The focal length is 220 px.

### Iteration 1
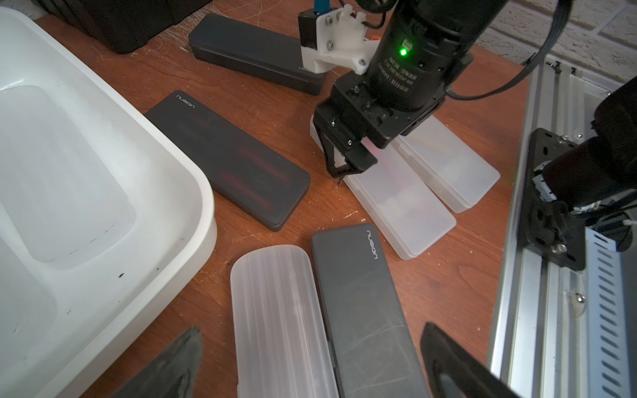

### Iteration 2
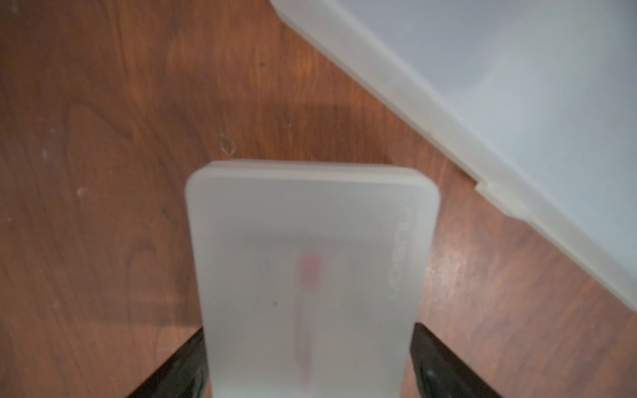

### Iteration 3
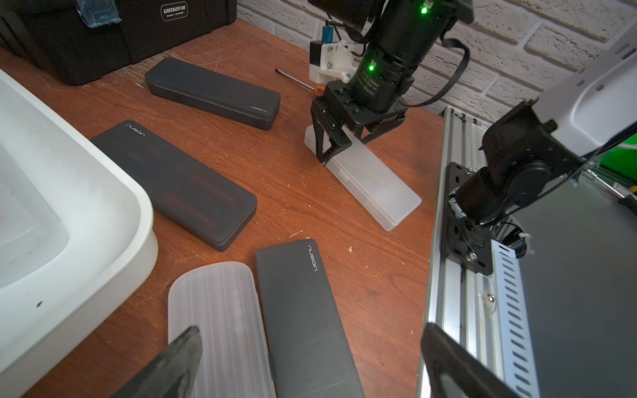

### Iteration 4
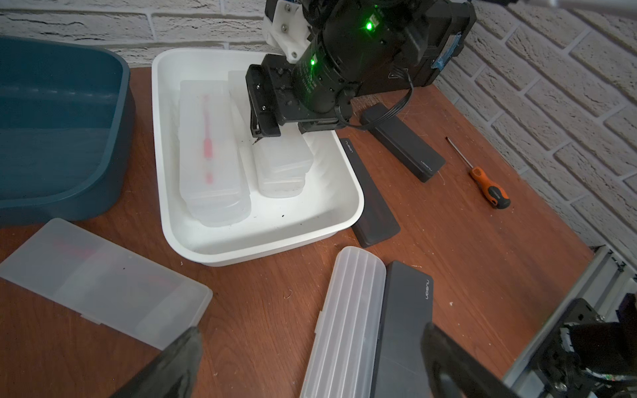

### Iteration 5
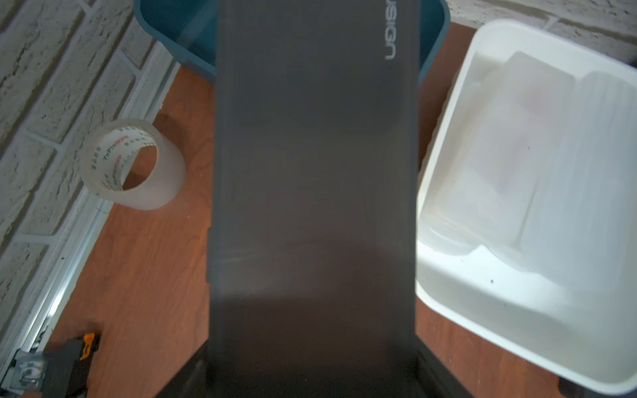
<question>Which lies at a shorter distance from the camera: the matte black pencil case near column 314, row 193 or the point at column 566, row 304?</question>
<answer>matte black pencil case near column 314, row 193</answer>
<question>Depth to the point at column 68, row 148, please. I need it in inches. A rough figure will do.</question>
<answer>11</answer>
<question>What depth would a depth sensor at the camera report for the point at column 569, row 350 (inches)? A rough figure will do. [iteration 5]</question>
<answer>9</answer>
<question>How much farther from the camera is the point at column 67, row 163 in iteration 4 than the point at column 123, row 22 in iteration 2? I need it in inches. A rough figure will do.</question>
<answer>9</answer>
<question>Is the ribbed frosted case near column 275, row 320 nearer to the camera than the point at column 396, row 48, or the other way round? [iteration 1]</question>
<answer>point at column 396, row 48</answer>
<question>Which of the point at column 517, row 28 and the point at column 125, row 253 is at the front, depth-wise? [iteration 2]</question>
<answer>point at column 517, row 28</answer>
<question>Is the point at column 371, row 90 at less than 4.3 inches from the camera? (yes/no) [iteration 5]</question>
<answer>Yes.</answer>
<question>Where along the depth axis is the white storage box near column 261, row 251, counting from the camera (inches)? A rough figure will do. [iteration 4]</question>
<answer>9</answer>
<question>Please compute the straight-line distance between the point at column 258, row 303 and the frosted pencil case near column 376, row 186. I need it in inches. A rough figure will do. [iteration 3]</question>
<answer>8</answer>
